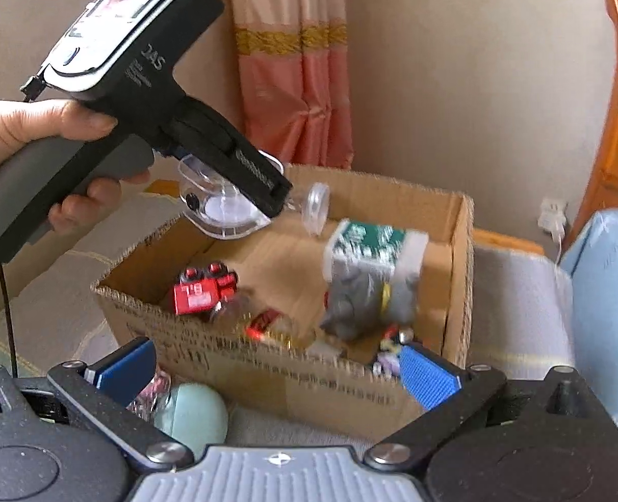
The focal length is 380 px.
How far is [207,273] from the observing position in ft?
1.001

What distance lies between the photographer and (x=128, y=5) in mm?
137

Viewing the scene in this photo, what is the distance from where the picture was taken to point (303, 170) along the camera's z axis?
41.4cm

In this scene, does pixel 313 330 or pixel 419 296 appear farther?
pixel 419 296

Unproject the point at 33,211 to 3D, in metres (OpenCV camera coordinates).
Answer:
(-0.140, -0.021, 0.157)

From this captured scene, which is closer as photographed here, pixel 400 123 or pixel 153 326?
pixel 153 326

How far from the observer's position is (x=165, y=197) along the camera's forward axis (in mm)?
497

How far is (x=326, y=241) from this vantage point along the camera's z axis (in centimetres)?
40.2

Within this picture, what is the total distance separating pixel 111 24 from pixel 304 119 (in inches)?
26.21

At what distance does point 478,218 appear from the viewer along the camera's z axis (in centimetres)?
109.4

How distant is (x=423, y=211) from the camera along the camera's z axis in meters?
0.391

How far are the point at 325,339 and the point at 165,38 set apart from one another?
0.741ft

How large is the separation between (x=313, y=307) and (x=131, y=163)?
190 millimetres

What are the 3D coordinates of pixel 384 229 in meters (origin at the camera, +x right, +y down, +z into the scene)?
(0.069, -0.020, 0.341)

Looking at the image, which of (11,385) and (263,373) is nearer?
(11,385)

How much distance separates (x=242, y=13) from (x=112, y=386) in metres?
0.763

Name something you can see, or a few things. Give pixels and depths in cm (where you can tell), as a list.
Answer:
- red toy (203, 293): 28.8 cm
- clear container (221, 211)
- capsule bottle (264, 326): 24.4 cm

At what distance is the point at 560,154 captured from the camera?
888mm
